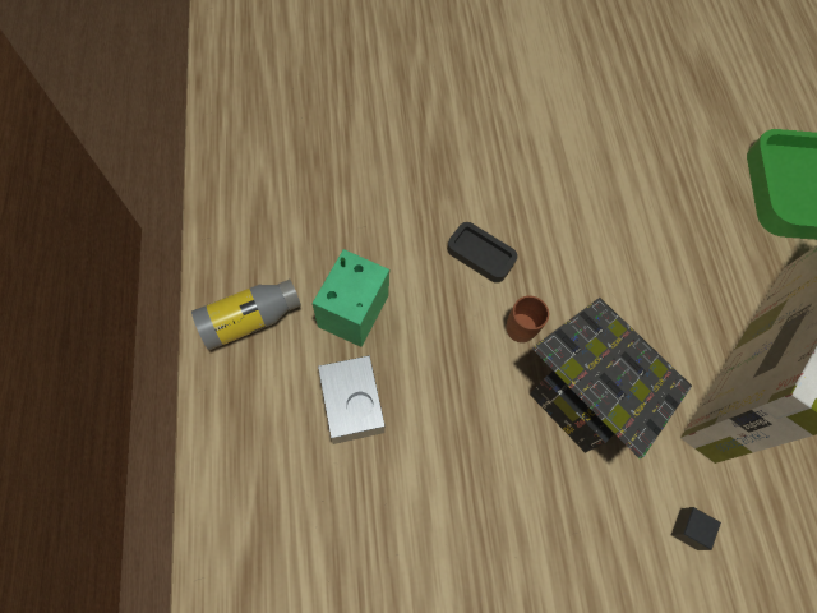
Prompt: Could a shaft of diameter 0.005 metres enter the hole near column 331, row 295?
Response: Yes.

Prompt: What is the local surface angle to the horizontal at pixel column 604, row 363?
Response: 33°.

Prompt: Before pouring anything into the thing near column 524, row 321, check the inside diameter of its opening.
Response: 0.033 metres.

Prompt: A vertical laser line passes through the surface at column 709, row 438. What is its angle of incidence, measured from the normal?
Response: 90°.

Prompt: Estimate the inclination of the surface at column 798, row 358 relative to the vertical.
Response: 0°.

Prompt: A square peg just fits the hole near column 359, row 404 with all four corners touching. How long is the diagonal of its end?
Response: 0.026 metres.

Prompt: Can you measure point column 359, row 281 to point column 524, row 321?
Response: 0.184 metres.

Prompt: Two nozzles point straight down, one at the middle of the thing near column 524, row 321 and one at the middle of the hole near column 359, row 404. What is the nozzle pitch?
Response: 0.190 metres.

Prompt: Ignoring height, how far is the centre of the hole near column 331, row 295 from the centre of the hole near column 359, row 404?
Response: 0.101 metres.

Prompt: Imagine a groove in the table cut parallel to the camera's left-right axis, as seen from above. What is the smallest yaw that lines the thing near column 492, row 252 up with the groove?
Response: 35°.

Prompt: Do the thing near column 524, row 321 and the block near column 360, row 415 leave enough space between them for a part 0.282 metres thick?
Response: No.

